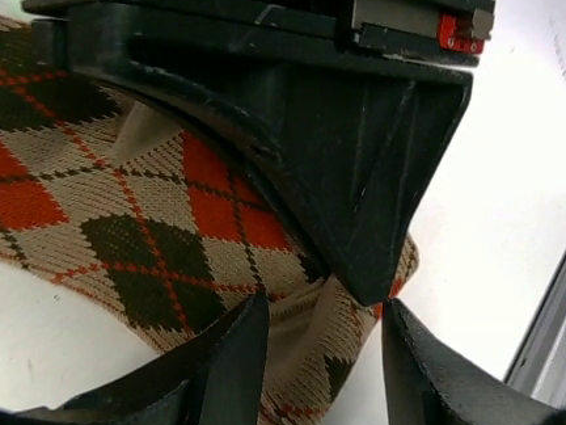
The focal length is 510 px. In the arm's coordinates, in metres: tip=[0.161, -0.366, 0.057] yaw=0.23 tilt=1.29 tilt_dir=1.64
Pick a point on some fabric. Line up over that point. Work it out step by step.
Fabric: at (160, 236)
Going straight down, the gripper lands at: (282, 326)
Offset right in the image ≈ -0.043 m
Offset up in the image ≈ 0.026 m
Image right, in the arm's axes = (cos(yaw), sin(yaw)) = (cos(0.23), sin(0.23)) = (0.974, 0.228)
Image up, in the arm's axes = (-sin(yaw), cos(yaw)) = (-0.228, 0.974)
Move = offset right · image right + offset up · image up = -0.043 · (0.974, 0.228) + 0.026 · (-0.228, 0.974) = (-0.048, 0.016) m
New position = tip + move = (0.161, -0.366) + (-0.048, 0.016) = (0.113, -0.350) m
Distance to move = √((-0.048)² + 0.016²) = 0.051 m
Lined up to begin with (within 0.02 m)? 0.051 ≥ 0.02, so no
